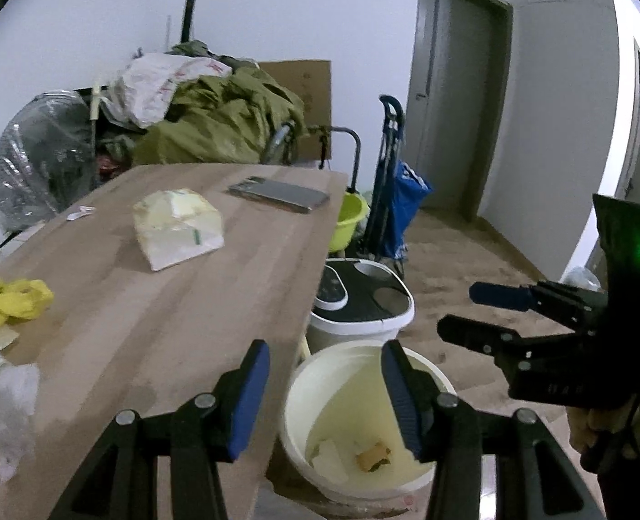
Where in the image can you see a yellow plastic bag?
(2, 303)

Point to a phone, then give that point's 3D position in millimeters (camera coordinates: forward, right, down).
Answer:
(279, 194), at (431, -64, -105)

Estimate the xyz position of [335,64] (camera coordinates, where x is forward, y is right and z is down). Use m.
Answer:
(1.542, 0.098, -1.314)

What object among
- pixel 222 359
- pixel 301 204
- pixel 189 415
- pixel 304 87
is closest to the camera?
pixel 189 415

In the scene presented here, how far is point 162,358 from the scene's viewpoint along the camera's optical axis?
0.187 meters

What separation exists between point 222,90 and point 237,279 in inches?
30.78

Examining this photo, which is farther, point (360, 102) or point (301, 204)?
point (360, 102)

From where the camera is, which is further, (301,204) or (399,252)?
(399,252)

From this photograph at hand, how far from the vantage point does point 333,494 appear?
0.211 metres

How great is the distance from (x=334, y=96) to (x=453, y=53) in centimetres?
119.8

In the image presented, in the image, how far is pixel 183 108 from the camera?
2.363 ft

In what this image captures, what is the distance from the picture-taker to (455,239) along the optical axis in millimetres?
2007

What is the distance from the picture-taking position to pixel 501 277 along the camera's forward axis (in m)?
1.619

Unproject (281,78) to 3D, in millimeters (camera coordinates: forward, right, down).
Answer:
(1561, -255, -1208)

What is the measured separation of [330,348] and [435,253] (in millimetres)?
1623

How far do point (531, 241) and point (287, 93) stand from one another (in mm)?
1963

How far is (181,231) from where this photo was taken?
27.3 centimetres

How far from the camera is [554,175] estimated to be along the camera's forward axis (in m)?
1.394

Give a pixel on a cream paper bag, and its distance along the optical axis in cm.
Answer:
[174, 228], 26.6 cm

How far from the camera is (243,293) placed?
0.843ft

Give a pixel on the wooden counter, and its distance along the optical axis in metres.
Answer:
(154, 309), 0.228 metres
